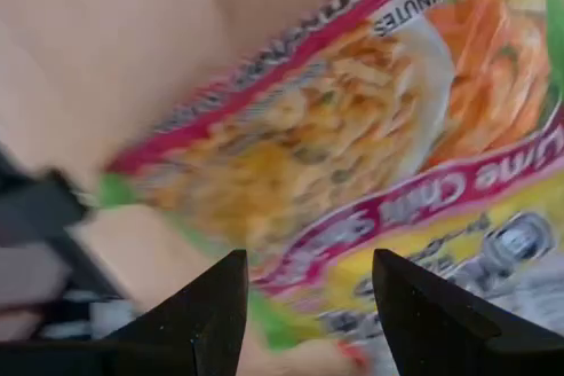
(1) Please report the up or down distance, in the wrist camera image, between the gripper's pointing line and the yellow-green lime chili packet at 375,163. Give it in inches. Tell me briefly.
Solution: Approximately 1.1 inches up.
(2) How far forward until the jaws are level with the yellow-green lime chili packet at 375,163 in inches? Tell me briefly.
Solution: About 0.5 inches, forward only.
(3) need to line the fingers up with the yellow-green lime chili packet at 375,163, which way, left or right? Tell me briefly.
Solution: From what I can see, right.
